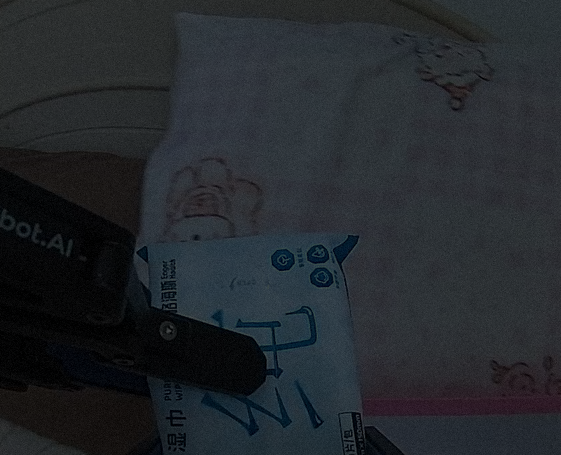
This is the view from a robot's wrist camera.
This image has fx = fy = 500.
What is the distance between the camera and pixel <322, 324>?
The camera sees pixel <322, 324> at a depth of 5.6 inches.
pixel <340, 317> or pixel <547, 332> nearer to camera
In the depth comparison of pixel <340, 317> and pixel <547, 332>, the closer one is pixel <340, 317>.
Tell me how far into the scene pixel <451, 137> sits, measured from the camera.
Measured from the camera, pixel <451, 137> is 17.0 inches away.
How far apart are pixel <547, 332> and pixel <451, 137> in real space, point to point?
The actual distance between pixel <547, 332> and pixel <451, 137> is close to 7.5 inches.
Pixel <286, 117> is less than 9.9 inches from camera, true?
no
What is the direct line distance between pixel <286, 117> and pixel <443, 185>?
The vector from pixel <286, 117> to pixel <443, 185> has a length of 6.0 inches.
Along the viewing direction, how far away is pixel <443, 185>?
The camera's distance to pixel <443, 185> comes out to 16.8 inches.
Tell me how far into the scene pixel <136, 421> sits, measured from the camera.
Pixel <136, 421> appears at a camera distance of 17.3 inches.
